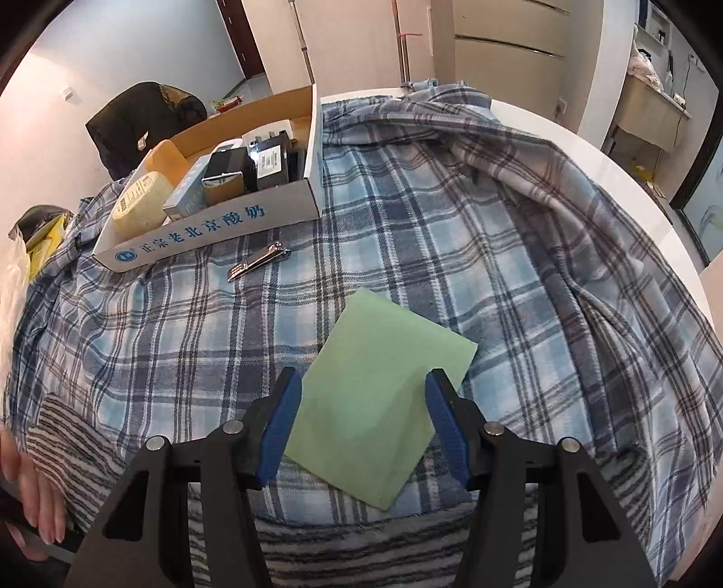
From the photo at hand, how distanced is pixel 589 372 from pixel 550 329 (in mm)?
37

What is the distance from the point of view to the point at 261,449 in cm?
6.8

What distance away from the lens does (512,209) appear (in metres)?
0.172

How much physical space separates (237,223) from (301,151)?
83mm

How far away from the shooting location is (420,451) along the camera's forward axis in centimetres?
11.3

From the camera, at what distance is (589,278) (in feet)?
0.417

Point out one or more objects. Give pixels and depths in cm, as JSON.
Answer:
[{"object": "green card", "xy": [380, 398], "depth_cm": 12.6}, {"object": "cardboard box", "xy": [254, 213], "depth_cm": 17.6}]

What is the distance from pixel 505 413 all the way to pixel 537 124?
0.338 m

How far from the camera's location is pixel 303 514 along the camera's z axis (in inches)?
4.23

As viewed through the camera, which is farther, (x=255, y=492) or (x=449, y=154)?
(x=449, y=154)

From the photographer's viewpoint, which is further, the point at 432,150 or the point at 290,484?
the point at 432,150

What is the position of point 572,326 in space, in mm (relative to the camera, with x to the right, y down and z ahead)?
(123, 14, 127)

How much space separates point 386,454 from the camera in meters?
0.115

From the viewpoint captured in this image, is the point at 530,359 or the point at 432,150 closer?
the point at 530,359

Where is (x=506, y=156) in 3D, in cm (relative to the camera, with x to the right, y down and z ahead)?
(10.8, -10.7, 16.3)

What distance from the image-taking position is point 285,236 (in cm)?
19.1

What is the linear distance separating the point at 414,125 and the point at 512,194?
9.5 cm

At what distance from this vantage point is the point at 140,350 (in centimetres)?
16.4
